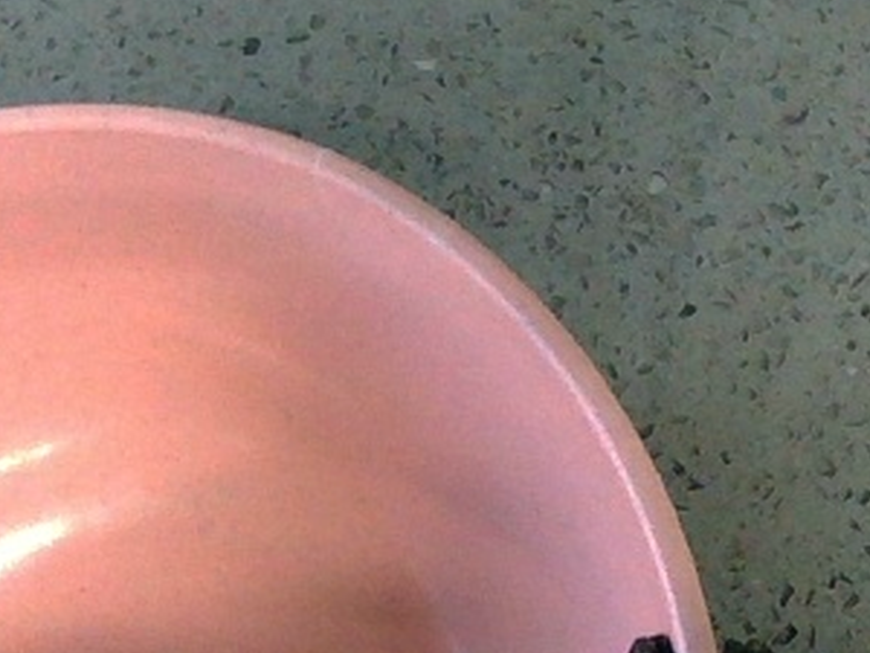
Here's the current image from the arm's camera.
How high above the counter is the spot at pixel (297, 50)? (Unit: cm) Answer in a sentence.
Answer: It's 0.0 centimetres up.
